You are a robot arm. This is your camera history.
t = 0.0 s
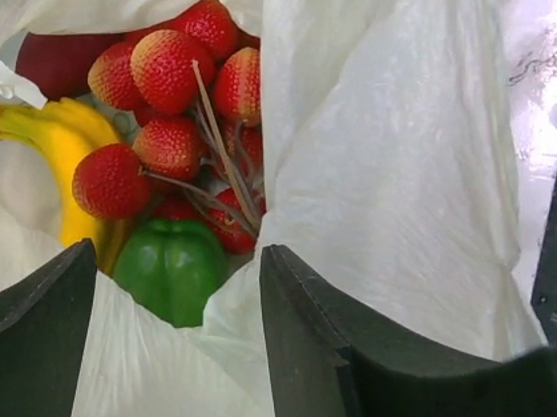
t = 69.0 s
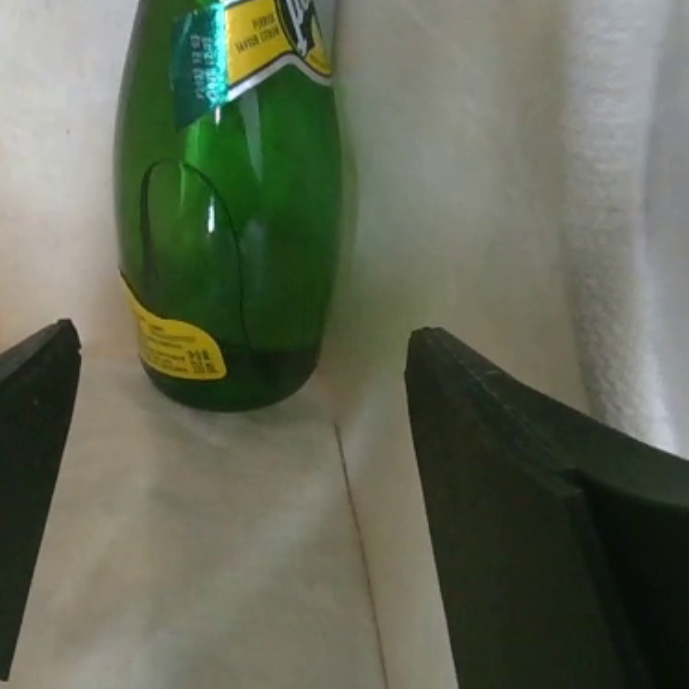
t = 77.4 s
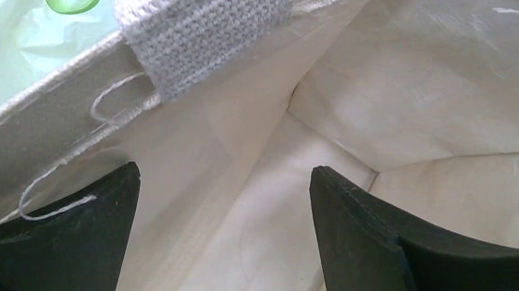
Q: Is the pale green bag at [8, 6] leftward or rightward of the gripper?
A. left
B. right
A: A
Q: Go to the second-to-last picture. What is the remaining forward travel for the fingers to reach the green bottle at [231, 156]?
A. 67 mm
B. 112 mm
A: A
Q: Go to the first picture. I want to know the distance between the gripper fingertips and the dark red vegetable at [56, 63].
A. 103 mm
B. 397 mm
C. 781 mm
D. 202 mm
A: D
